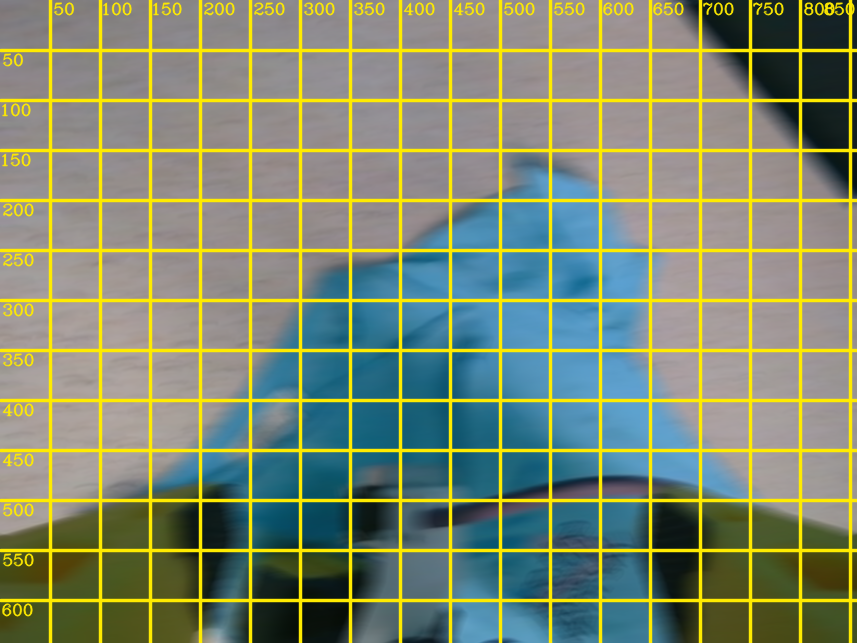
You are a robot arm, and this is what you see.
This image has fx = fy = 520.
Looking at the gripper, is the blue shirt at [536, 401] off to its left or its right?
right
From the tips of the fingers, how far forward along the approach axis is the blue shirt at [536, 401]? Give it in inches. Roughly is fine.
10
